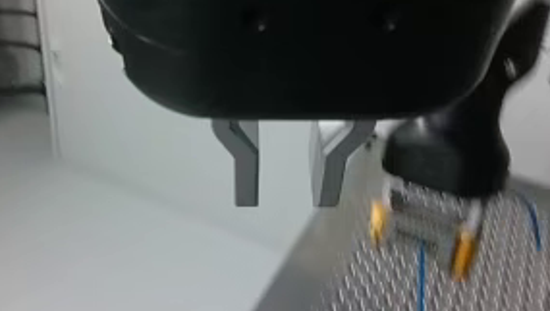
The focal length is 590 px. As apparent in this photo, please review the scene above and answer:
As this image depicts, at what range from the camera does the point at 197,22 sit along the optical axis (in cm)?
7.9

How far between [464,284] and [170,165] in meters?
1.14

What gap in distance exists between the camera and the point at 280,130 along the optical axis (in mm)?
1428

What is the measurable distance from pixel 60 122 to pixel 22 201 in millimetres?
257

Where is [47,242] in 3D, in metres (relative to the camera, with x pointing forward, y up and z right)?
(1.515, -0.229, -0.599)

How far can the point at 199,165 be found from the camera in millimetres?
1574

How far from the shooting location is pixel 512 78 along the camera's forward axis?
32.7cm

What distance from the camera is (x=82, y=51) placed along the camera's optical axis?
61.27 inches

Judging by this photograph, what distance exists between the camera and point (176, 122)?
1.54 m

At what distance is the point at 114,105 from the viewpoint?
1596mm

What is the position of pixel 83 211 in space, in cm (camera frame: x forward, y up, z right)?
(163.5, -15.9, -54.1)

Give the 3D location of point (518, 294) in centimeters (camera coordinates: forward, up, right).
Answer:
(58.4, -13.4, 23.4)

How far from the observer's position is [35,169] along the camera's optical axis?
177.0 centimetres

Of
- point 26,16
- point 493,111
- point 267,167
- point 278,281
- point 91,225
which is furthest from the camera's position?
point 26,16

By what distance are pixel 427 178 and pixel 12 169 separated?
165.9 centimetres

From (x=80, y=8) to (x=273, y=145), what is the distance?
613 mm

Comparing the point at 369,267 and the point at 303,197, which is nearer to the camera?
the point at 369,267

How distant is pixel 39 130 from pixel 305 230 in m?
1.58

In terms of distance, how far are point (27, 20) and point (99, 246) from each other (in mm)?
806

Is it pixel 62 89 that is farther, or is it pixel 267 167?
pixel 62 89

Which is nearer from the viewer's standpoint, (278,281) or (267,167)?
(278,281)

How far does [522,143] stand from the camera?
3.931 feet

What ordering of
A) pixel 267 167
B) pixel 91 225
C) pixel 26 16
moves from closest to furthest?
1. pixel 267 167
2. pixel 91 225
3. pixel 26 16
